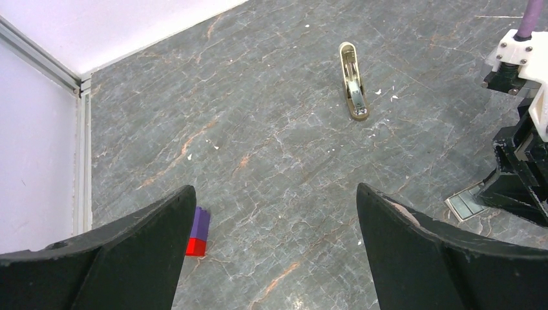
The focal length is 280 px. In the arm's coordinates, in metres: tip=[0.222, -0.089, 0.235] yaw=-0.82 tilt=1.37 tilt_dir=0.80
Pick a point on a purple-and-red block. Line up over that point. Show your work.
Purple-and-red block: at (200, 225)
Spot straight below the gripper: (320, 253)
Offset right in the picture ≈ -0.153 m
Offset up in the picture ≈ 0.038 m
Picture right, in the arm's axes = (cos(yaw), sin(yaw)) = (cos(-0.82), sin(-0.82)) = (0.682, -0.731)
Picture up, in the arm's axes = (-sin(yaw), cos(yaw)) = (0.731, 0.682)
Move = offset right × picture right + offset up × picture up = -0.153 × (0.682, -0.731) + 0.038 × (0.731, 0.682) = (-0.077, 0.138) m
Goal = tip + move = (0.222, -0.089) + (-0.077, 0.138) = (0.145, 0.049) m
Length of the move = √((-0.077)² + 0.138²) = 0.158 m
Lined up before moving (within 0.02 m)? 0.158 ≥ 0.02, so no
